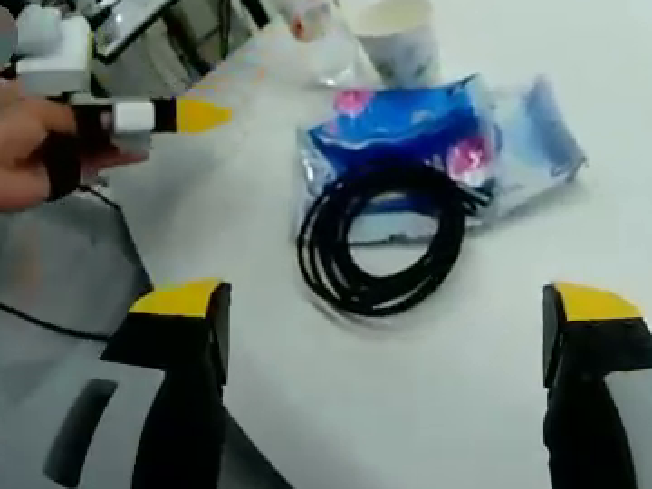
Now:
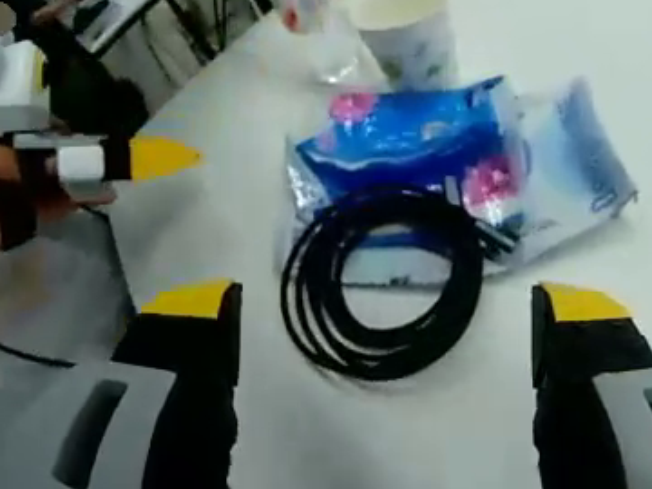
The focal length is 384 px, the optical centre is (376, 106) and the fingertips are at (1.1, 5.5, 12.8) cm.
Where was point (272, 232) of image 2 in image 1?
[287, 204]
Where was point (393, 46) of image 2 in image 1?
[387, 50]
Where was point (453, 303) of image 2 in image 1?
[440, 252]
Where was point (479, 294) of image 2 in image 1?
[461, 243]
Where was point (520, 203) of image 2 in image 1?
[493, 171]
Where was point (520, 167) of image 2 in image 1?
[492, 143]
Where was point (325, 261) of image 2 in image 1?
[332, 227]
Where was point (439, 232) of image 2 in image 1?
[428, 197]
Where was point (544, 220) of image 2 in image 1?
[512, 183]
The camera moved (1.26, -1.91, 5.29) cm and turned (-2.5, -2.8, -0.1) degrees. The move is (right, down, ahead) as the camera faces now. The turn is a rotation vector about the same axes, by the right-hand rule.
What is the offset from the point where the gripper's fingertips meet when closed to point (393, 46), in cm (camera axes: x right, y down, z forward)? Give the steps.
Match in image 1: (387, 50)
Lens distortion: small
Corrected for the turn = (387, 50) rotated by (2.5, 2.8, 0.1) degrees = (406, 33)
Parallax in x = 406 - 393 = 13 px
Pixels from centre = 406 - 376 = 30 px
Depth = (focal length * move right - pixels from centre * move ahead) / parallax = (384 * 1.26 - 30 * 5.29) / 13 = (483.84 - 158.7) / 13 = 325.14 / 13 = 25.0 cm
Right of the camera = (x - centre x) * depth / focal length = (393 - 376) * 25.0 / 384 = 1.1 cm
Down from the camera = (y - centre y) * depth / focal length = (46 - 106) * 25.0 / 384 = -3.9 cm
From the fingertips = (right, down, depth) - fingertips = (1.1, -3.9, 25.0) - (1.1, 5.5, 12.8) = (0.0, -9.4, 12.2) cm
Between the fingers? no
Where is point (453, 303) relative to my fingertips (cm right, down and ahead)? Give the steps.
Match in image 1: (440, 252)
Lens distortion: too large to triangulate
Estimated depth ≈ 16.2 cm
Right of the camera ≈ 3.7 cm
Down from the camera ≈ 9.3 cm
From the fingertips = (right, down, depth) - fingertips = (3.7, 9.3, 16.2) - (1.1, 5.5, 12.8) = (2.6, 3.8, 3.4) cm
Between the fingers? no
